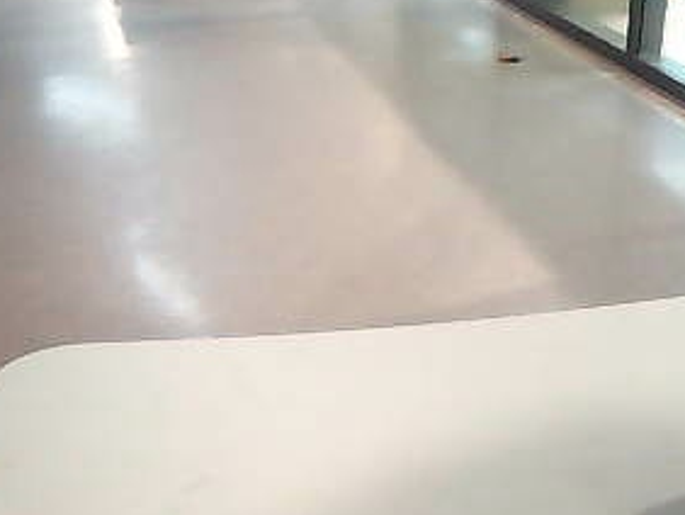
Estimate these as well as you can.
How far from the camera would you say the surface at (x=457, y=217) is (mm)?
It's 2438mm away.
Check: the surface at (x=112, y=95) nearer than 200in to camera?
Yes.
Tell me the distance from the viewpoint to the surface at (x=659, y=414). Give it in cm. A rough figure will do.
I'd say 54cm.
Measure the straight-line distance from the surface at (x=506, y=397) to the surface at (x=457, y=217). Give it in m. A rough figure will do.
1.89m
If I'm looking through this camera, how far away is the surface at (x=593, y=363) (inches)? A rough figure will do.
Somewhere near 23in.
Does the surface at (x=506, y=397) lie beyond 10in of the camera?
Yes.
